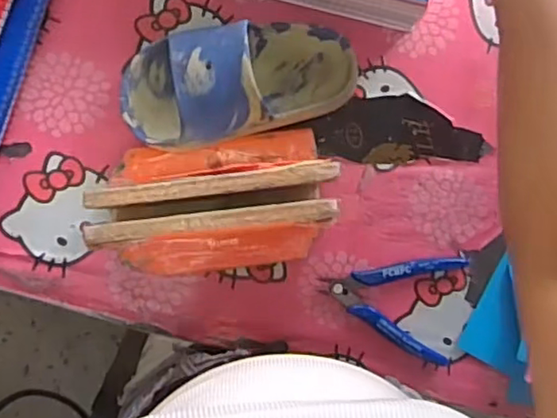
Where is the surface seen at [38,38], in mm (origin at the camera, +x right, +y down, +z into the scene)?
(-181, -129, 477)

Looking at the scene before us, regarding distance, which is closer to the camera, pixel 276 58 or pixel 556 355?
pixel 556 355

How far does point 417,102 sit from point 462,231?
11.5 cm

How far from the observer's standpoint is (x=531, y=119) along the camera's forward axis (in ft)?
1.246

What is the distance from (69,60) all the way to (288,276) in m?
0.238

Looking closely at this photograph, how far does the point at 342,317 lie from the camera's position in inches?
19.64

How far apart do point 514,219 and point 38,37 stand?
37.0 cm

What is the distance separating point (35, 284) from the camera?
47.7cm

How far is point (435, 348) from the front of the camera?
51.3cm

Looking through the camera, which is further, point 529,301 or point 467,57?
point 467,57

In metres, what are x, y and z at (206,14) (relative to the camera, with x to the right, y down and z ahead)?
(-0.057, -0.153, 0.489)

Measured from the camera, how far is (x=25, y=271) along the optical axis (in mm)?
477

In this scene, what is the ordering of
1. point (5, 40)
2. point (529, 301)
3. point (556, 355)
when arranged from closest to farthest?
point (556, 355)
point (529, 301)
point (5, 40)

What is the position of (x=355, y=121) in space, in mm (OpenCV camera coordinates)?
(63, -71, 501)

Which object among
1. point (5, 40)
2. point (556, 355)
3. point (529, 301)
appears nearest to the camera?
point (556, 355)

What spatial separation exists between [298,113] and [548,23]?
18.8 cm

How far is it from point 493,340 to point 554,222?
6.99 inches

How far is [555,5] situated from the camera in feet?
1.196

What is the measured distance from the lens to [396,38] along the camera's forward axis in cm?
50.7

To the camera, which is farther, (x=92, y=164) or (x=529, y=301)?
(x=92, y=164)

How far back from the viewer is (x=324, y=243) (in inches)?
19.57

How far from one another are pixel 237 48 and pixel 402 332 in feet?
0.849

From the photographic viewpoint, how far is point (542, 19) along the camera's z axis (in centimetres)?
36.8
